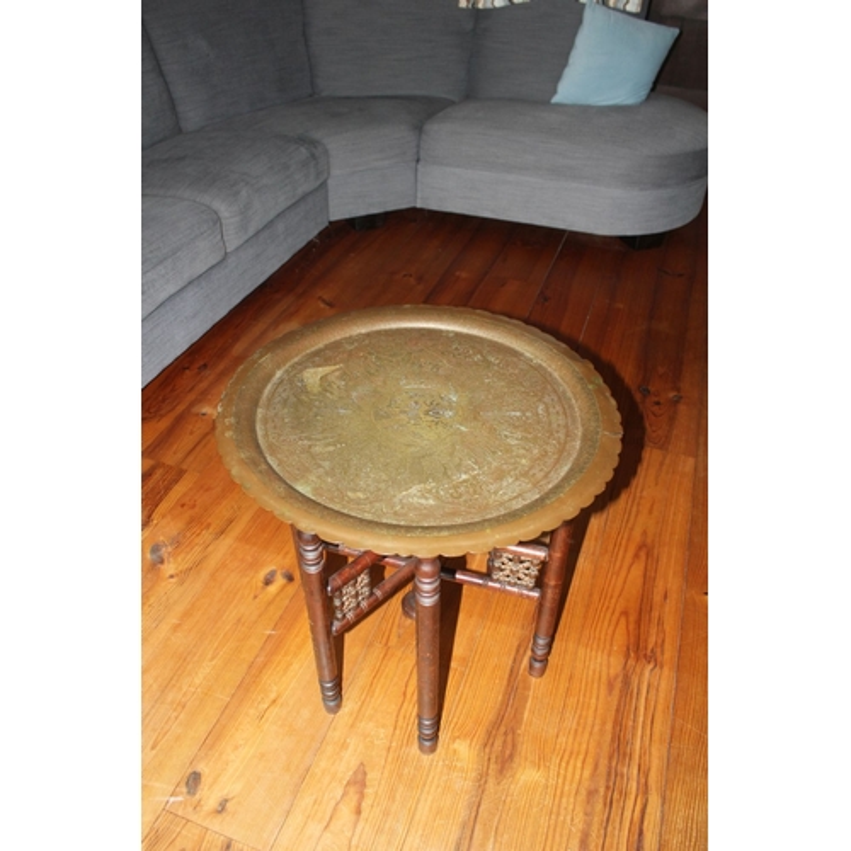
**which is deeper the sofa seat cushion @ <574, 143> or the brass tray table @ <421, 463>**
the sofa seat cushion

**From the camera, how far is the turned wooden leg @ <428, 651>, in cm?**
approximately 170.8 centimeters

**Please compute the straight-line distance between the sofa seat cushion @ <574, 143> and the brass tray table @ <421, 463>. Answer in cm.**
approximately 181.0 centimeters

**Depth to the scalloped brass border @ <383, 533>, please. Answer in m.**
approximately 1.557 meters

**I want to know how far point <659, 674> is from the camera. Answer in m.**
approximately 2.019 meters

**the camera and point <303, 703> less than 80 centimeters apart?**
nope

